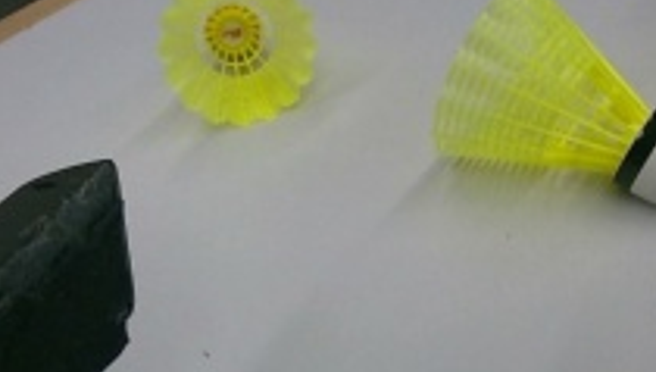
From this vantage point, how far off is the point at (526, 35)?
That's 8.2 inches.

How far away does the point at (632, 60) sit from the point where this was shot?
Approximately 10.9 inches.

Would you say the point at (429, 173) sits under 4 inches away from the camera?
no

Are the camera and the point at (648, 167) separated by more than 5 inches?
yes

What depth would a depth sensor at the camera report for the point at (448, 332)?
About 7.5 inches from the camera.

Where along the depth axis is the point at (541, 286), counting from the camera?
Looks like 7.7 inches.

